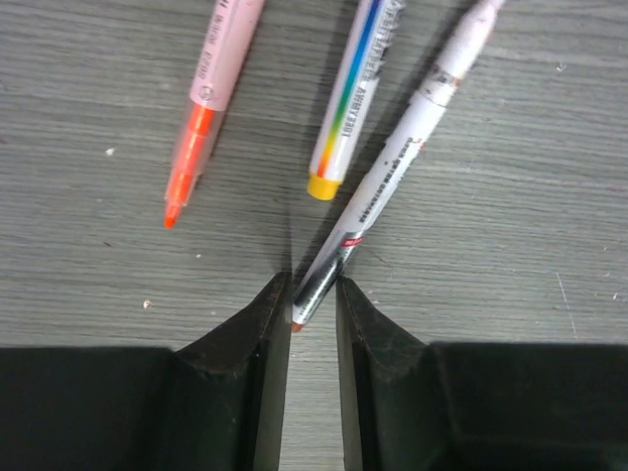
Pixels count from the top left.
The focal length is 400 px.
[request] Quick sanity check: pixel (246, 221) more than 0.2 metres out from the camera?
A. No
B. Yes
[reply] A.
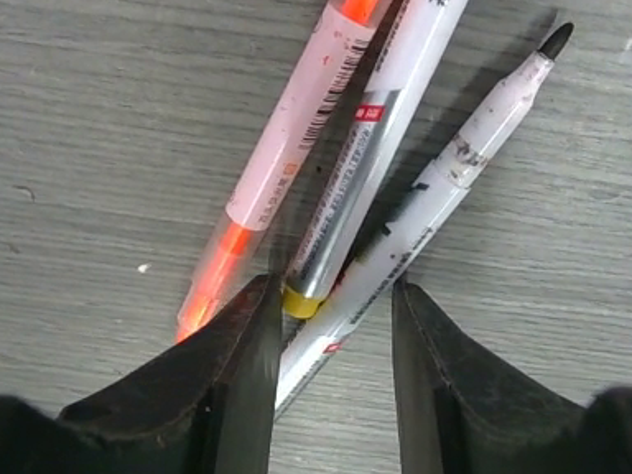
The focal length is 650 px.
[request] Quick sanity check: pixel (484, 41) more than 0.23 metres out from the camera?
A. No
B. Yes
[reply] A.
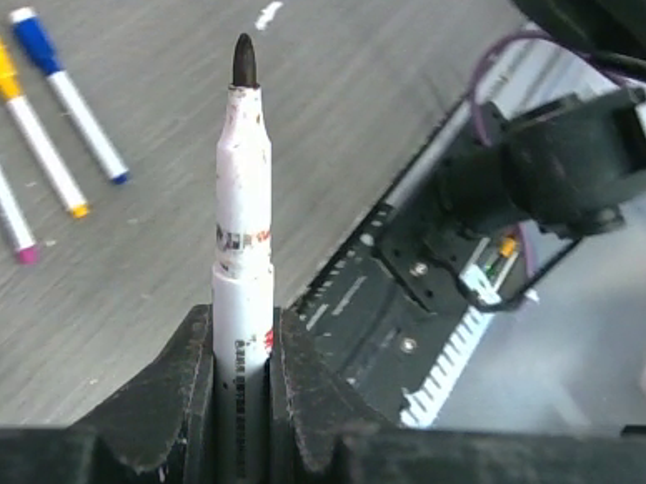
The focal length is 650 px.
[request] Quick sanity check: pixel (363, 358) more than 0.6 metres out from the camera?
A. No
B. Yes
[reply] A.
